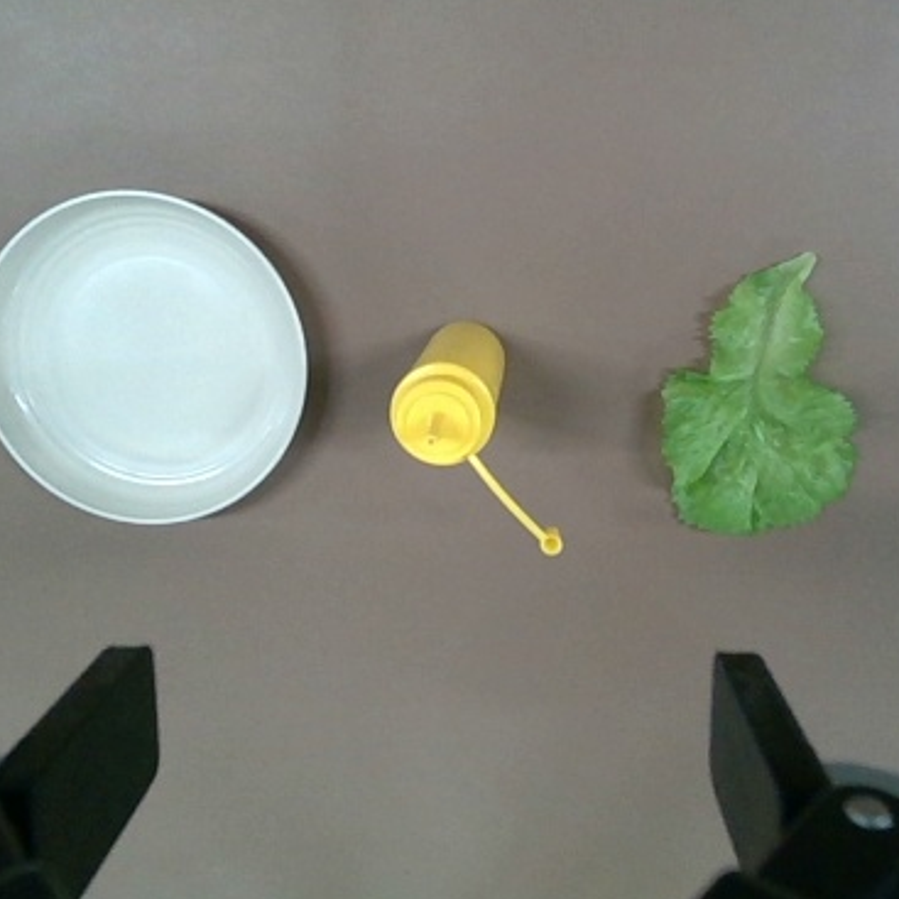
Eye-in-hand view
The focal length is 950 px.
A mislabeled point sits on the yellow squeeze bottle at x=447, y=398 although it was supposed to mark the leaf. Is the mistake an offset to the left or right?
left
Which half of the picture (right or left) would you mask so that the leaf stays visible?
left
